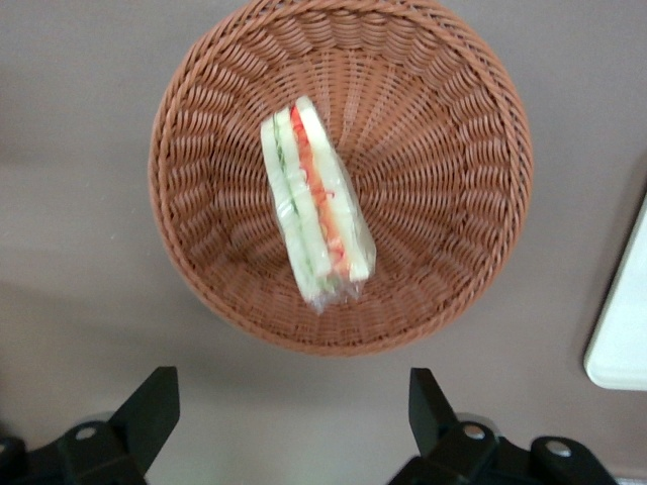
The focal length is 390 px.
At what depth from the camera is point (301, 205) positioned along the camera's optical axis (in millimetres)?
260

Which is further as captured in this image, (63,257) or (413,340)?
(63,257)

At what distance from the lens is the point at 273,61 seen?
0.299 m

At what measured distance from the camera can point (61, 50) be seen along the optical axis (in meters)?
0.316

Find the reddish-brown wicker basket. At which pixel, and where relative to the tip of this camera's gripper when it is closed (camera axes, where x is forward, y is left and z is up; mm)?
(455, 152), offset (163, -120, 132)

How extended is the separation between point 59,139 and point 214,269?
0.584 feet

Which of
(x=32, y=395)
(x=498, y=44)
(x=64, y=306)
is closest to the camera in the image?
(x=498, y=44)

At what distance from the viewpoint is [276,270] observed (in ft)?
1.220

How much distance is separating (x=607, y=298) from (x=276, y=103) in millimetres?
373

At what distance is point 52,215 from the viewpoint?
1.214 ft

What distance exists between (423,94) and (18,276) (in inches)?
16.77

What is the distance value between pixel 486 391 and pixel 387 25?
38.6 cm

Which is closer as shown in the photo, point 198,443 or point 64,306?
point 64,306

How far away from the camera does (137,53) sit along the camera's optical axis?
31.6 centimetres

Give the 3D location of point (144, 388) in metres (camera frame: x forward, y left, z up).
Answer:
(0.128, 0.060, -0.046)

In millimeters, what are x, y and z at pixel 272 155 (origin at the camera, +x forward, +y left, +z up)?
(283, 39, 67)

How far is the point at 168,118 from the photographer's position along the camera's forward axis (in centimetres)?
27.8

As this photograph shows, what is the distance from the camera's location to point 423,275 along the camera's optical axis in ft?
1.195
